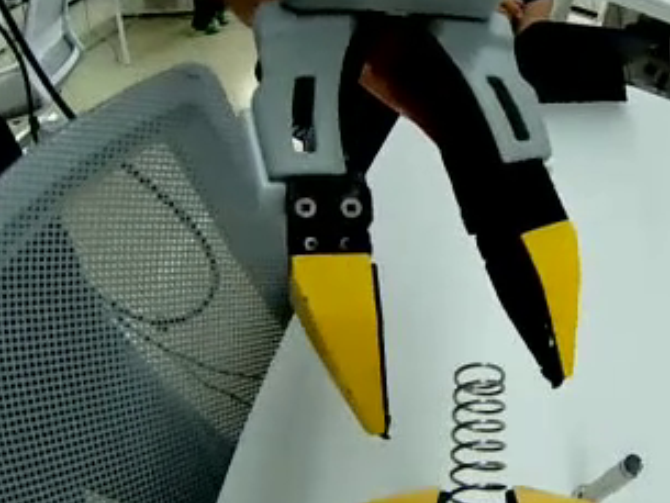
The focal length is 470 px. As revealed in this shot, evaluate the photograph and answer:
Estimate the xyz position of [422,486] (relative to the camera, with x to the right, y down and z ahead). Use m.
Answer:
(0.039, 0.122, 0.217)

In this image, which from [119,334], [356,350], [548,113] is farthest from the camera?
[548,113]

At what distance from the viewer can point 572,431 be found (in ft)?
0.756

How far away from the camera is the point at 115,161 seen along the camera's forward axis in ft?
0.744

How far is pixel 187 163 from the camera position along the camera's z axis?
26.2cm

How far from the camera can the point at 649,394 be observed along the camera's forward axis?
24.0cm

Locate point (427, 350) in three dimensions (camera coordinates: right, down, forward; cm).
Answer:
(5.6, 6.1, 27.9)

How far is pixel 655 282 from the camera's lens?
308mm

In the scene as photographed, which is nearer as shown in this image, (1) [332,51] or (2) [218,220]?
(1) [332,51]

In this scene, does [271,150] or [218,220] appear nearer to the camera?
[271,150]

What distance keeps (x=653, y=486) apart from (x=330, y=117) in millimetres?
260

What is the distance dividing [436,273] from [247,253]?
5.22 inches

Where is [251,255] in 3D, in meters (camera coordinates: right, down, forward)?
(-0.056, 0.003, 0.307)

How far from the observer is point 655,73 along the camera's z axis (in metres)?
1.904

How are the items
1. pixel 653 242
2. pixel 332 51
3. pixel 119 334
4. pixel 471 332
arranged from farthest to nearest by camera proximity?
pixel 653 242 > pixel 471 332 > pixel 119 334 > pixel 332 51

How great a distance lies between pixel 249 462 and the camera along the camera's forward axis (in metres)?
0.234

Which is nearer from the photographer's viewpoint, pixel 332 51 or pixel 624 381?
pixel 332 51

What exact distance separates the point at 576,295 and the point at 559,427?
155mm

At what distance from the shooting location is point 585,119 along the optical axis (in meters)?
0.499

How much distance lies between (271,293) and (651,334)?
0.275m

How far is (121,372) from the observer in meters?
0.240

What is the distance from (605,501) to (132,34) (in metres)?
3.899

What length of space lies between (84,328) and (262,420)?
0.370ft
